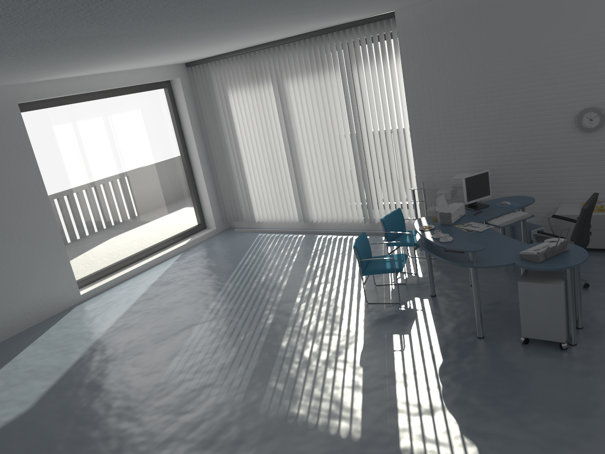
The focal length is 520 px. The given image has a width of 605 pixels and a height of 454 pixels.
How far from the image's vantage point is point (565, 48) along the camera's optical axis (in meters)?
6.06

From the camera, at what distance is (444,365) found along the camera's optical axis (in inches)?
180

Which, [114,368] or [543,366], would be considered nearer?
[543,366]

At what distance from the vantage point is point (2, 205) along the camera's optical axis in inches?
273

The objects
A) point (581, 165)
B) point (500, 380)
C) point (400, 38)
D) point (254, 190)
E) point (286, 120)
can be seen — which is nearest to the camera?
point (500, 380)

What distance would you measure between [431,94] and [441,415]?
4571mm

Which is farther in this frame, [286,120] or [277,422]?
[286,120]

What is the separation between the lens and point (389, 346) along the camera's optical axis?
5042 millimetres

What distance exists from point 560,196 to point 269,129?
15.3 ft

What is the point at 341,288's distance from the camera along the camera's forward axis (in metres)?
6.56

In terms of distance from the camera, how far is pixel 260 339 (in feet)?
18.6

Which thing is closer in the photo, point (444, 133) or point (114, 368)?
point (114, 368)

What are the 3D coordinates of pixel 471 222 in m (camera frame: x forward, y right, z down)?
(5.69, 1.84, -0.05)

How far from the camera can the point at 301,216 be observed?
9.24 meters

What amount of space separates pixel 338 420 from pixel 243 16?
3.51m

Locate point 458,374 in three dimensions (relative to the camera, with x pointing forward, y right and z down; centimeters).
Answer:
(441, 131, 124)

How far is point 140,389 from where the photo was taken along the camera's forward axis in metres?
5.13

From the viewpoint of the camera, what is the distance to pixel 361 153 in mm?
8121

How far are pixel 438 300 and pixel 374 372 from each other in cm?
148

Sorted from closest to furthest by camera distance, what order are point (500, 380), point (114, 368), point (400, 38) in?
1. point (500, 380)
2. point (114, 368)
3. point (400, 38)

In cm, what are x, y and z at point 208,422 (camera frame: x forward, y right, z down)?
(441, -79, 165)

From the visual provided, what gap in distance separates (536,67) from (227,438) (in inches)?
212

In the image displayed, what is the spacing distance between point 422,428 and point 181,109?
749 centimetres
